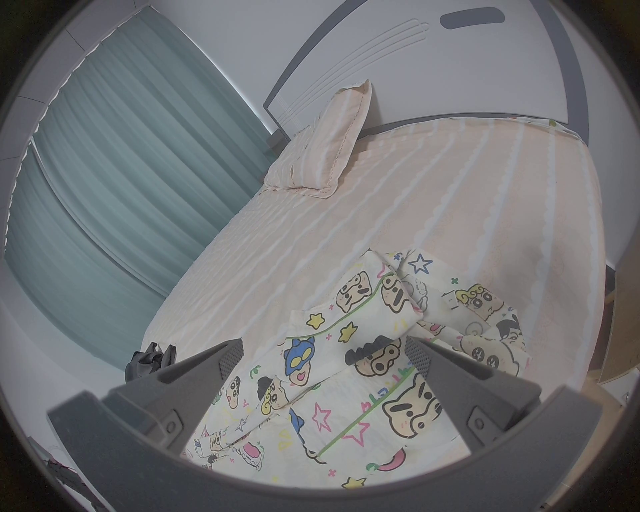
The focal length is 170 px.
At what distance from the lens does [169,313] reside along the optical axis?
73.8cm

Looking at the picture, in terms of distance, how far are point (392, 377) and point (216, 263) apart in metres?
0.75

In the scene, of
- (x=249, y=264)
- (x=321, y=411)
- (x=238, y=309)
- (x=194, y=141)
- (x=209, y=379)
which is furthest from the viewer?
(x=194, y=141)

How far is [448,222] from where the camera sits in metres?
0.20

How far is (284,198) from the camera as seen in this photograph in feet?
2.06

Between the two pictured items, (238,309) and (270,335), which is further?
(238,309)

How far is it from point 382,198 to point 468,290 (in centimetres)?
22.2

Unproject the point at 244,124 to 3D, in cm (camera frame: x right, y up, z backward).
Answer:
(-64.3, 113.0, -118.0)

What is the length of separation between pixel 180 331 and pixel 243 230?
1.574ft

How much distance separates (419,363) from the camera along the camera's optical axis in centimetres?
7.3

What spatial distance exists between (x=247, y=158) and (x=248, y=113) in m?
0.41

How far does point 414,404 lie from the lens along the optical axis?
9.3 centimetres

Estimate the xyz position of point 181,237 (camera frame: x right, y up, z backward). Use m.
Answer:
(-1.195, 0.160, -1.239)

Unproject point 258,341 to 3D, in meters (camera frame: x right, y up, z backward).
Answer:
(-0.101, -0.142, -0.260)

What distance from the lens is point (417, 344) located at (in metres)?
0.08

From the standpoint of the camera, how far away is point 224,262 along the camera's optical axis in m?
0.60

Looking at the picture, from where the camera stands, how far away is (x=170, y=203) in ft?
3.60

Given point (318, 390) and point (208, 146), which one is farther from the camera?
point (208, 146)

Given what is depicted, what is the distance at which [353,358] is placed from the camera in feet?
0.46

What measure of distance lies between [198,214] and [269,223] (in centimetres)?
112.8

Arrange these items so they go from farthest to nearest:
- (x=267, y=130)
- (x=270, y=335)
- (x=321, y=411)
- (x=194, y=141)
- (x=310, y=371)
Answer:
(x=267, y=130), (x=194, y=141), (x=270, y=335), (x=310, y=371), (x=321, y=411)

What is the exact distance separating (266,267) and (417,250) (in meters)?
0.31

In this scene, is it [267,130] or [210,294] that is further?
[267,130]
